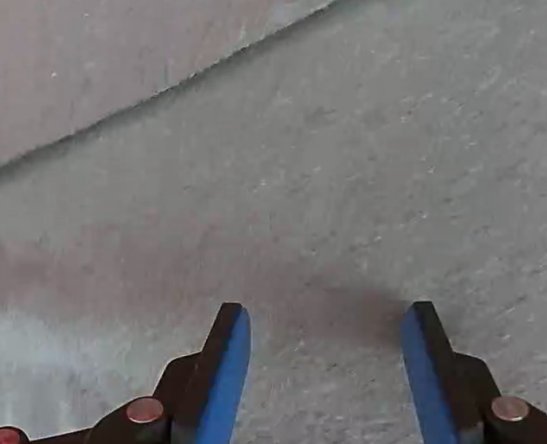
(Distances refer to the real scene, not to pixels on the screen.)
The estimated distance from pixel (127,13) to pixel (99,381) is 0.139 m.
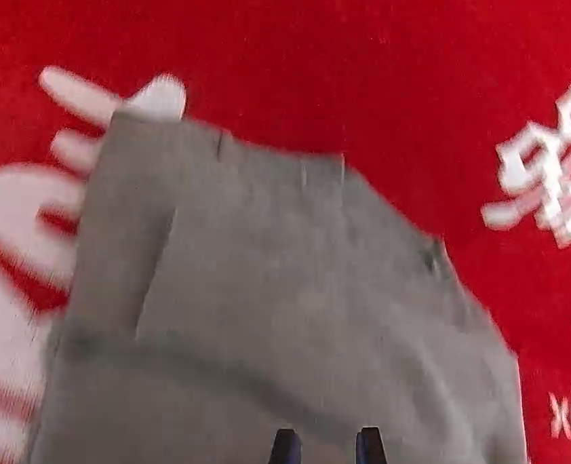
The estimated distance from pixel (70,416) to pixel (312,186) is 0.238 m.
